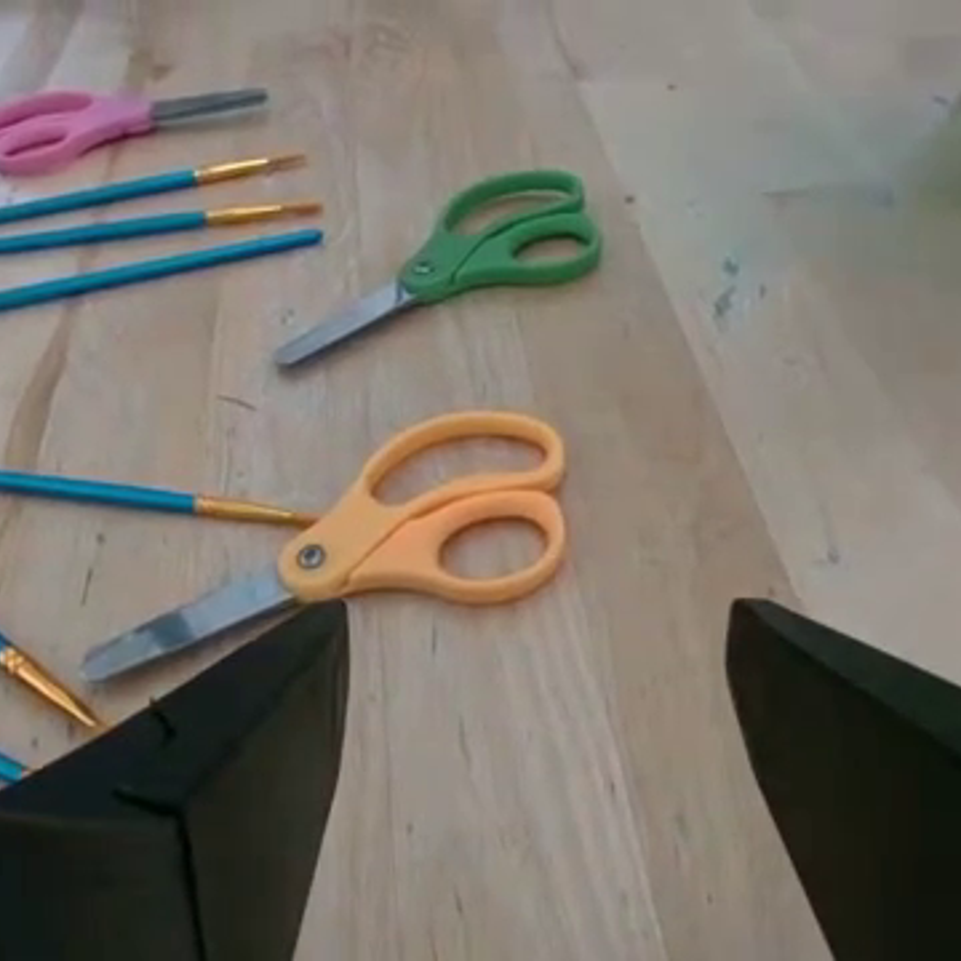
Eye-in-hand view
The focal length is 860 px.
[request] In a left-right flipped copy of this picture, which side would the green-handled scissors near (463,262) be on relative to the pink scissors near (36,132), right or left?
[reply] left
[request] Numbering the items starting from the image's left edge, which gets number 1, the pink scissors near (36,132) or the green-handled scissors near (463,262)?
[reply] the pink scissors
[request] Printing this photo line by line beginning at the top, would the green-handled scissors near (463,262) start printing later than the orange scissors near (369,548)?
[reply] no
